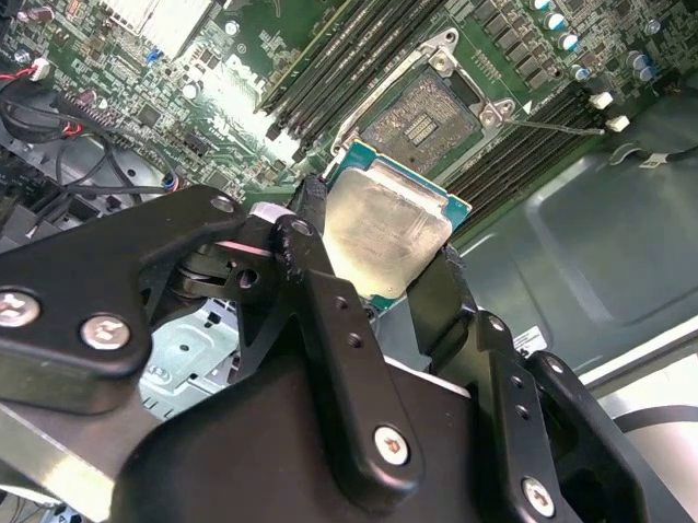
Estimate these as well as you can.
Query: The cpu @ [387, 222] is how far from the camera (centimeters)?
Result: It's about 14.1 cm away.
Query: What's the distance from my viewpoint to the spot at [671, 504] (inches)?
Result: The camera is 3.3 in from the spot at [671, 504].
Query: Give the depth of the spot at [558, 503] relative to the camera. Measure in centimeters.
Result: Estimated at 6.8 cm.
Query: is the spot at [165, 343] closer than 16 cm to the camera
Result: No
